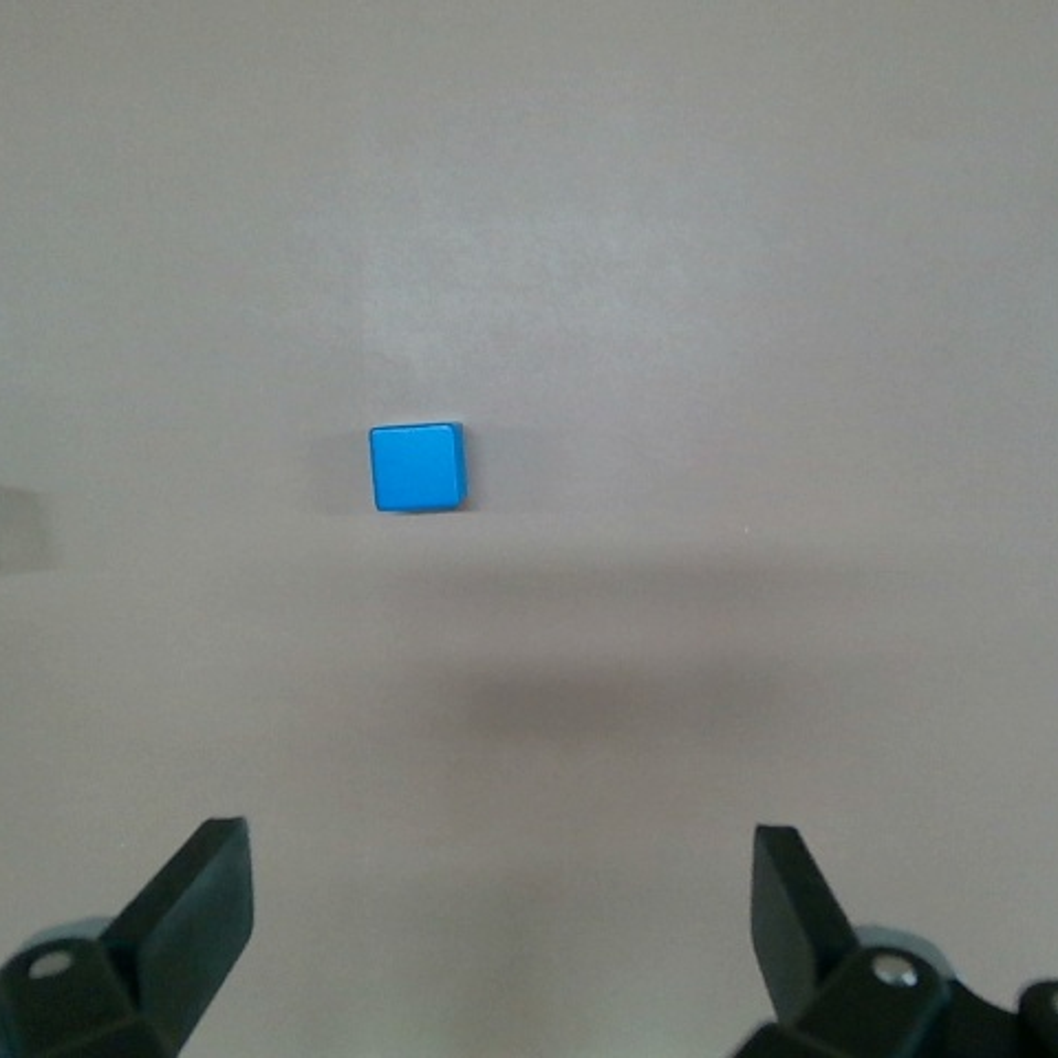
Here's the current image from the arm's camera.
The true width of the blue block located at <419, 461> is 5.5 cm.
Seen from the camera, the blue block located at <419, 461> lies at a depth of 50.5 cm.
